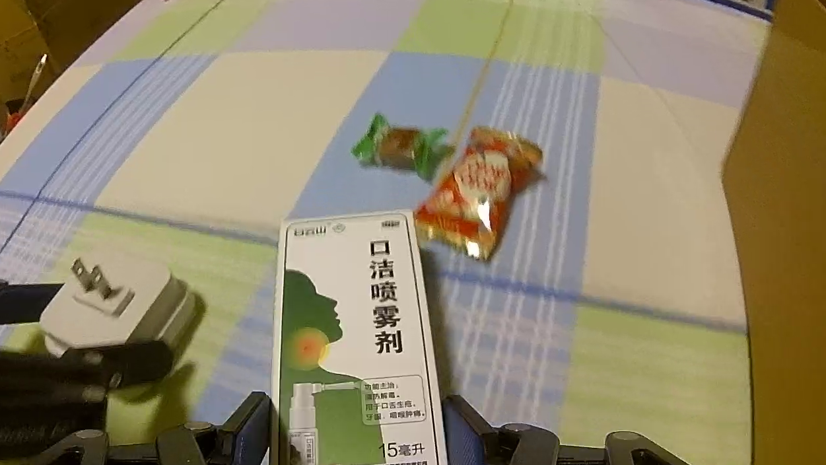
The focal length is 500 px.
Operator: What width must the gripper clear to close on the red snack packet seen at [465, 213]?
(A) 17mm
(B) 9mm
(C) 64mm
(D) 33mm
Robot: D
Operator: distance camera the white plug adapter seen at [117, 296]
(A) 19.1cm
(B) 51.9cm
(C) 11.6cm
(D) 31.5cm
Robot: A
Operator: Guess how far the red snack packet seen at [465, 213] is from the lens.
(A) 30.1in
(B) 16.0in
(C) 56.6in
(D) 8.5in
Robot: D
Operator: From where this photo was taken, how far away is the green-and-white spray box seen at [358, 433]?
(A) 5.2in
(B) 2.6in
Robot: A
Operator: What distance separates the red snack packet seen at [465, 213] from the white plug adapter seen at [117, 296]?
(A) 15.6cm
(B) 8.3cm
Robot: A
